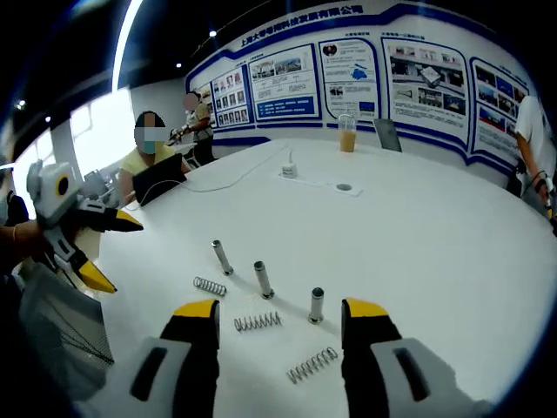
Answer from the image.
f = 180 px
Find how much deeper point 219,144 is than point 272,154 in this image. Report lengths in centimeters. 295.3 cm
What's the camera's distance to the pins near 262,278 (centimeters)? 19.5 cm
Depth order question: does point 400,273 come after point 147,205 going away from the camera? (Y/N) N
